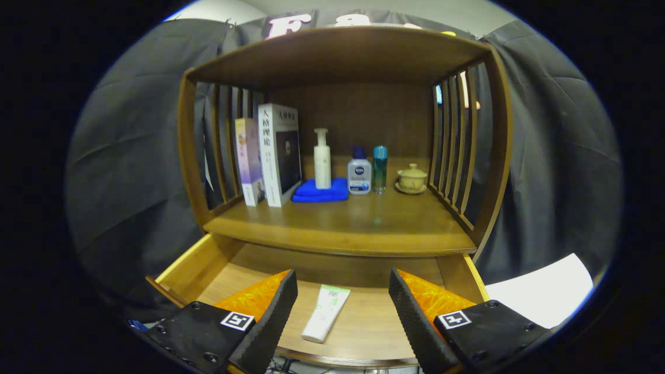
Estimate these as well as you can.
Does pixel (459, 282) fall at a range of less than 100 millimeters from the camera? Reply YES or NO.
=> NO
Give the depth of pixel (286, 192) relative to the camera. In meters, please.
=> 0.457 meters
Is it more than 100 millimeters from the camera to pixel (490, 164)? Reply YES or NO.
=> YES
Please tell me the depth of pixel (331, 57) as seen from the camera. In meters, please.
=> 0.304 meters
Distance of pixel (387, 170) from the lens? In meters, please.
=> 0.560 meters
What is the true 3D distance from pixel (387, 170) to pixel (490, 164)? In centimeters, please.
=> 36.0 centimeters
